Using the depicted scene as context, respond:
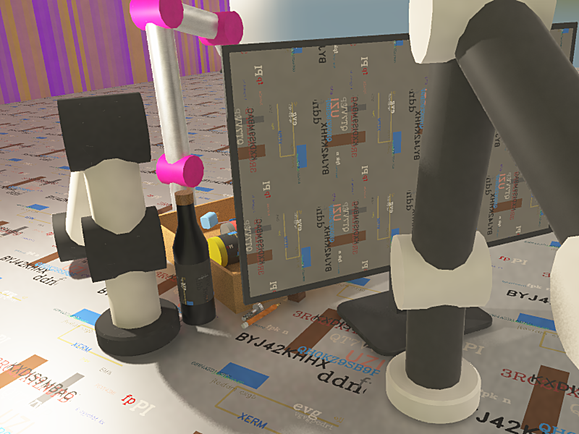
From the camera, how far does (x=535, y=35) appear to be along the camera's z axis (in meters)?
0.412

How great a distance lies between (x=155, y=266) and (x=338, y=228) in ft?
0.953

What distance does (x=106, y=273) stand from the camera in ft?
2.623

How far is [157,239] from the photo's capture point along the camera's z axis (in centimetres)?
80.8

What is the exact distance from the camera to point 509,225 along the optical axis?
91.8 cm

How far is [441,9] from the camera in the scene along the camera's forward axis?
17.08 inches

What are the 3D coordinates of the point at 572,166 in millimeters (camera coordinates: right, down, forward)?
(195, -35, 365)

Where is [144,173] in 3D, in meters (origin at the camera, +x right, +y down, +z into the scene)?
(-0.520, -0.154, 1.903)

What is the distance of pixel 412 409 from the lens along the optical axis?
0.668 metres

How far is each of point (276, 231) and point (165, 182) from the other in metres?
0.641

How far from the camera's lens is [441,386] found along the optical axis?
2.201 feet

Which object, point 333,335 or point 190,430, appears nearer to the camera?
point 190,430

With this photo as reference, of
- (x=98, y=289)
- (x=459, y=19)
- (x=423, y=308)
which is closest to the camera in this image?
(x=459, y=19)

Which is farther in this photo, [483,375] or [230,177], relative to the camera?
[230,177]

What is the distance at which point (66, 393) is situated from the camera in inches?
29.91

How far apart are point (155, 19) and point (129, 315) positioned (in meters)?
0.658

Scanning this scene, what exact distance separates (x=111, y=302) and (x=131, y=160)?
23.7 centimetres
